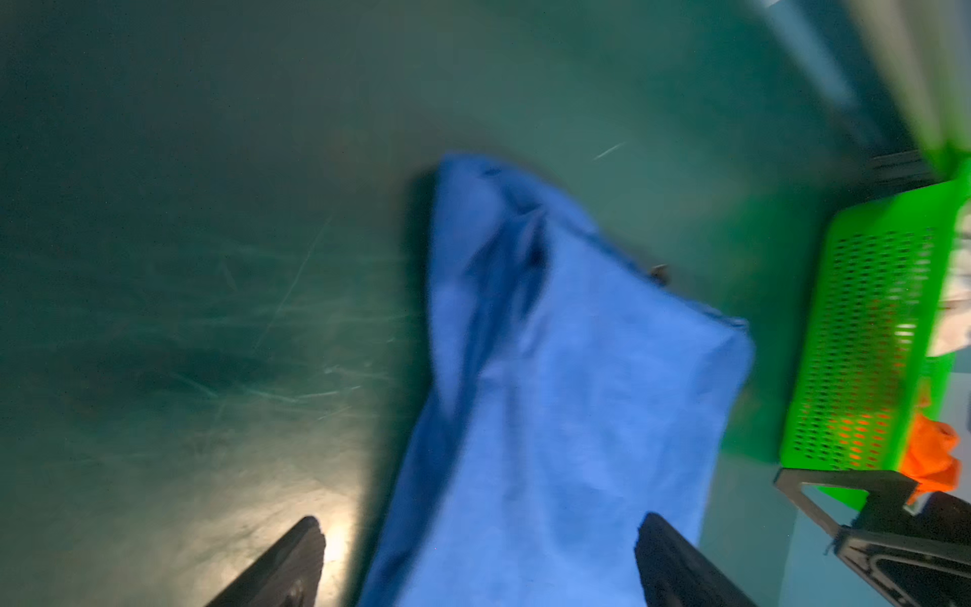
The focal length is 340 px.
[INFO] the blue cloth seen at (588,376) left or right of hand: right
